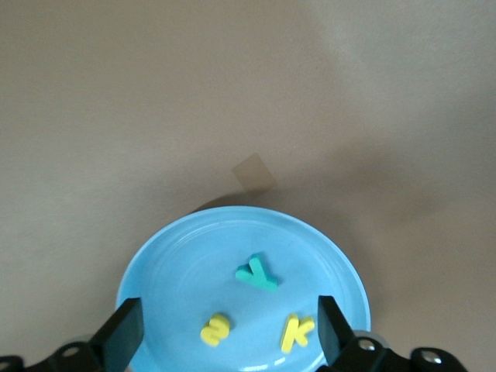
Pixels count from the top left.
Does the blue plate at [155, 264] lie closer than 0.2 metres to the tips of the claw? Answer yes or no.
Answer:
yes
